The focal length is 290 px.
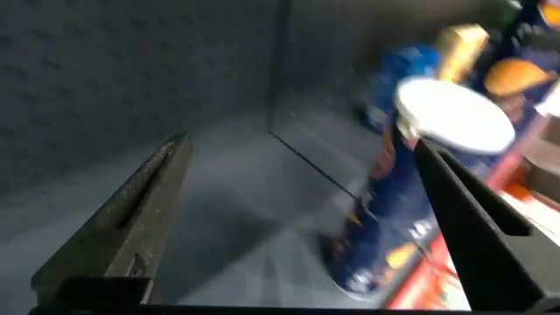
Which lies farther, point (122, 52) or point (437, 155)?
point (122, 52)

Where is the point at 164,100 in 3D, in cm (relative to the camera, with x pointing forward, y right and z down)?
(32.3, -13.0, -6.8)

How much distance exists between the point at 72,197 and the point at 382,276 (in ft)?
1.077

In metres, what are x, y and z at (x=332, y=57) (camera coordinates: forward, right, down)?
(0.517, 0.094, -0.187)

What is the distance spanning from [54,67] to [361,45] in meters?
0.489

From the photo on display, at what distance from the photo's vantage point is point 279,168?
41.6 cm

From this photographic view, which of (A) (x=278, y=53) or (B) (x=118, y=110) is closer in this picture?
(B) (x=118, y=110)

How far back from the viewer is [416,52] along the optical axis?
1.567 feet

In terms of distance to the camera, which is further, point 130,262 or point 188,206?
point 188,206

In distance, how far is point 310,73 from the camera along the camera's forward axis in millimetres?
496

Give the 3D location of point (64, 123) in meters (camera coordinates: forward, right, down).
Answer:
(0.261, -0.198, -0.034)

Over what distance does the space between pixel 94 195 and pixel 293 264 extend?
238 millimetres

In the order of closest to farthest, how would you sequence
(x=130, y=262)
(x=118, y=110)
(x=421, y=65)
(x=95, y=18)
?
(x=130, y=262), (x=95, y=18), (x=118, y=110), (x=421, y=65)

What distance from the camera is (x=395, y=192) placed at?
0.195m

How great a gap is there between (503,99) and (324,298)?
10.80 inches

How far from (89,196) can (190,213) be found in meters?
0.113

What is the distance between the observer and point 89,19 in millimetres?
230

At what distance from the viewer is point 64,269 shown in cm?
6.5

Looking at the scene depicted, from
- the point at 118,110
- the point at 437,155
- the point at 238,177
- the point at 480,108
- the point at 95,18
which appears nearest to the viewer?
the point at 437,155

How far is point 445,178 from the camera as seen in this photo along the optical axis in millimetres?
102

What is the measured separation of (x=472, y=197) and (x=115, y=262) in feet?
0.344

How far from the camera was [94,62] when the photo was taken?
0.250 meters

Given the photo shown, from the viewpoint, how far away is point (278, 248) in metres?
0.316
